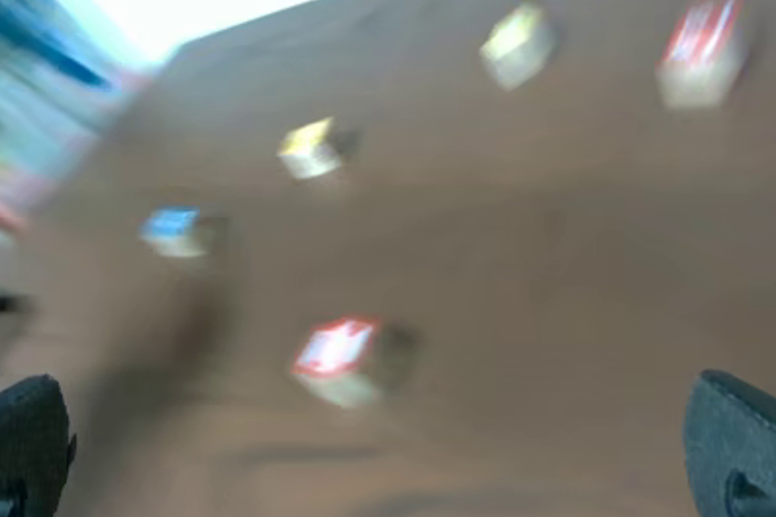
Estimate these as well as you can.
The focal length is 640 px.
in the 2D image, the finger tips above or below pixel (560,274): below
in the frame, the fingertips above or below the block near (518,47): below
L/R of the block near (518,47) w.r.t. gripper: right
